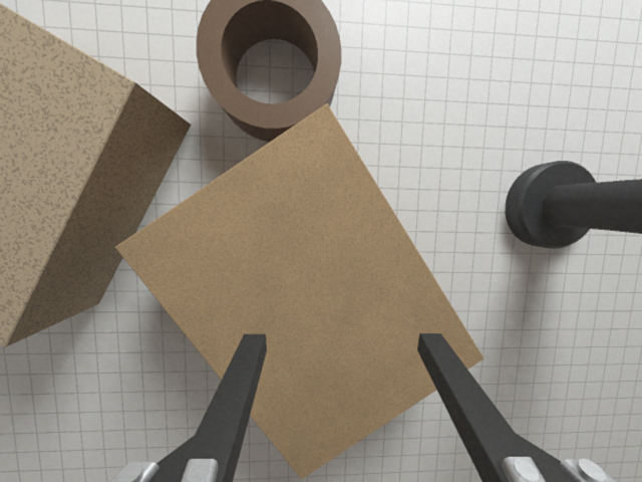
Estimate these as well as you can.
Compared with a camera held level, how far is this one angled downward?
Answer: about 82°
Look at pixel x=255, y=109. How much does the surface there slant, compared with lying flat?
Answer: about 0°
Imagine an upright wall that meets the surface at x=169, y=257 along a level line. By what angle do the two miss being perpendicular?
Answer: about 0°
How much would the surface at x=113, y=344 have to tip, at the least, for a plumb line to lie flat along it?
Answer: about 90°
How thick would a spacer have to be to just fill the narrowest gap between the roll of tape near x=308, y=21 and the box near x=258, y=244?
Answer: about 1.0 centimetres
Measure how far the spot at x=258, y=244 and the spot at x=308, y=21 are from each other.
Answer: about 17.9 centimetres
